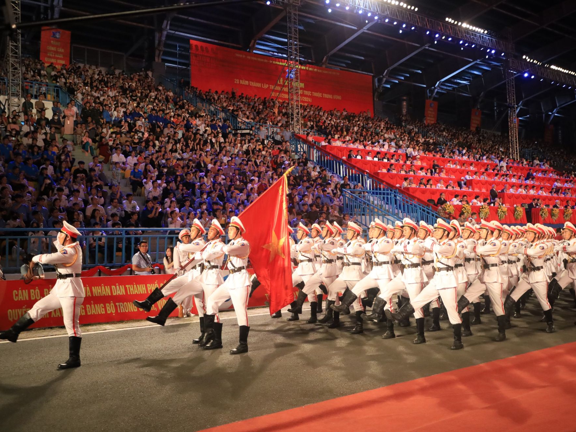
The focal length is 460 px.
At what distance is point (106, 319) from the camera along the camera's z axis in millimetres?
9185

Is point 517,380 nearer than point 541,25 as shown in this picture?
Yes

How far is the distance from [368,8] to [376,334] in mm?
19483

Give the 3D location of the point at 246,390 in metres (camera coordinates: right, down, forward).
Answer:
(-0.46, 1.96, 5.17)

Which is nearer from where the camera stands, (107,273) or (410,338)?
(410,338)

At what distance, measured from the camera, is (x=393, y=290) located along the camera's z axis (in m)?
8.16

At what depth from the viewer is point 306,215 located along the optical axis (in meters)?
14.8

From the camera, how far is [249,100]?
83.5 feet

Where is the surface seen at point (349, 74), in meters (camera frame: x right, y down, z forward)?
(4.22, -9.71, 31.39)

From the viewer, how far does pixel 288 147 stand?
2022 centimetres

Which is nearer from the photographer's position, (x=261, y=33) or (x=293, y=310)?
(x=293, y=310)

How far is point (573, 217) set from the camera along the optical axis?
2280 centimetres

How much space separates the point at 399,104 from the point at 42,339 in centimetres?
3287

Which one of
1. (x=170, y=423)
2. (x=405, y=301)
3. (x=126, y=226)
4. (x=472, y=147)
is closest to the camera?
(x=170, y=423)

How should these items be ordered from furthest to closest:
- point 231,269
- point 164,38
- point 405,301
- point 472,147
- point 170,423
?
point 472,147 → point 164,38 → point 405,301 → point 231,269 → point 170,423

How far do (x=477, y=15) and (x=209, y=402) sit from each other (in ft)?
93.7

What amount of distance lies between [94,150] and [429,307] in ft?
36.4

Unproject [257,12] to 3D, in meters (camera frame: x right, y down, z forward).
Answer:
(-1.75, -11.58, 26.24)

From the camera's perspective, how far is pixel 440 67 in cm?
3449

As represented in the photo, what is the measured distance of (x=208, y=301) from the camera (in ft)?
23.8

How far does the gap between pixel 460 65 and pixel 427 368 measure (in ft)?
104

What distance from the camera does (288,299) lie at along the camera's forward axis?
25.6ft

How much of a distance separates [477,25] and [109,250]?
28715 millimetres
